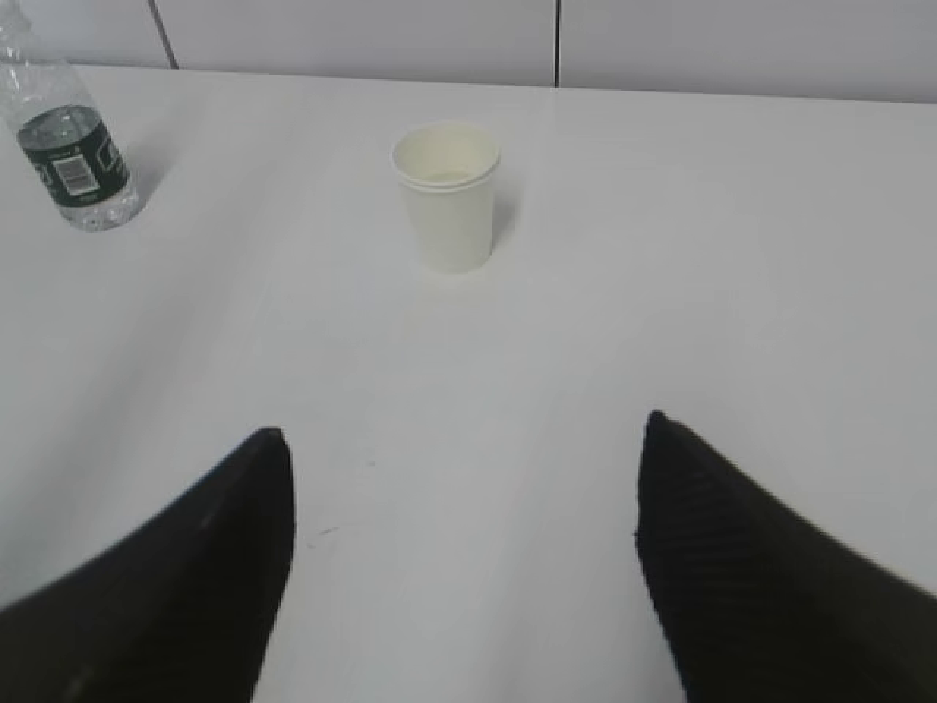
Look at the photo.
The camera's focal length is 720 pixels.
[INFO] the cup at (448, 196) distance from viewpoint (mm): 458
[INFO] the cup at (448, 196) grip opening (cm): 5.9
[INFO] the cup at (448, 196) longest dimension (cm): 10.3
